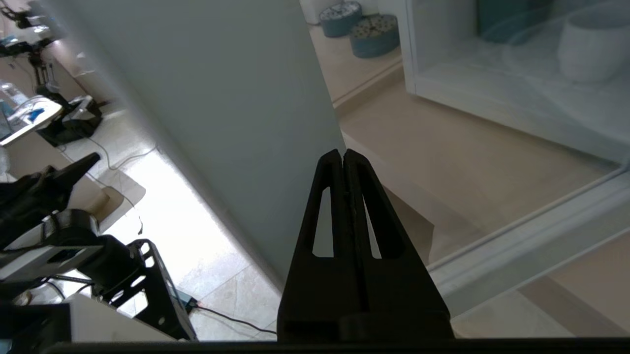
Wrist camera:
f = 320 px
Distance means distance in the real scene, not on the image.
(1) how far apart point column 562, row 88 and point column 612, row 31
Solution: 0.077 m
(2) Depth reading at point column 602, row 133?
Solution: 0.363 m
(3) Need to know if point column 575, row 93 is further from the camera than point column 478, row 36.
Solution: nope
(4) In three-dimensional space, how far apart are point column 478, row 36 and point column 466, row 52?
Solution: 0.049 m
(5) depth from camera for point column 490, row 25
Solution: 0.531 m
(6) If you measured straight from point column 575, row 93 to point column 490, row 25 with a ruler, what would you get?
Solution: 0.196 m
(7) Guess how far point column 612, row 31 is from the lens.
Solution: 0.362 m
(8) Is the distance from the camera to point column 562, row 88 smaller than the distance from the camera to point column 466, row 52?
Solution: yep
